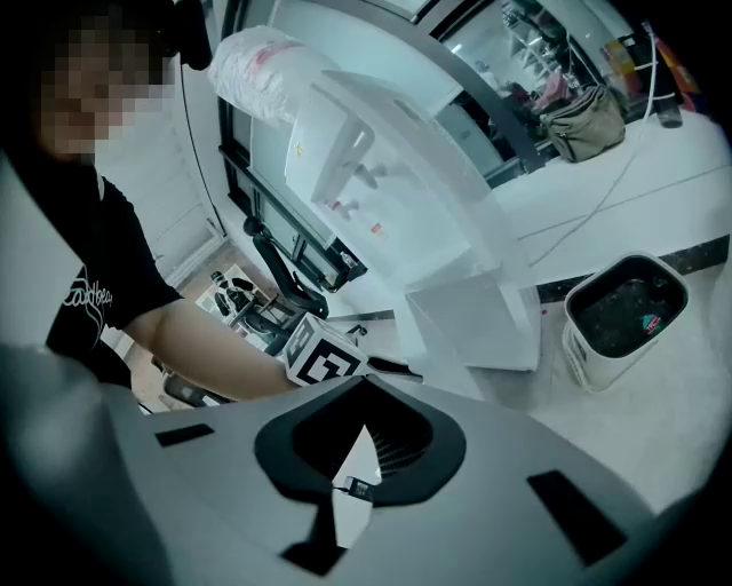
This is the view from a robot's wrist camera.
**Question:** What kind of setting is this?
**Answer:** An indoor office or lab space

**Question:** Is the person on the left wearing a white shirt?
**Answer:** No, the person's shirt is black.

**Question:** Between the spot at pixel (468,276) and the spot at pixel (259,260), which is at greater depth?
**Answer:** spot at pixel (259,260)

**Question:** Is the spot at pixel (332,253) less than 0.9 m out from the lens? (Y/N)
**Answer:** N.

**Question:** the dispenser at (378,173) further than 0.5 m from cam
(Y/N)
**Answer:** N.

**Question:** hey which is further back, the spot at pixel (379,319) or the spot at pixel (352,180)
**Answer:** spot at pixel (379,319)

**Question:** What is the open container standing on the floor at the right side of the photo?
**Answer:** It is a trash bin with a dark inside.

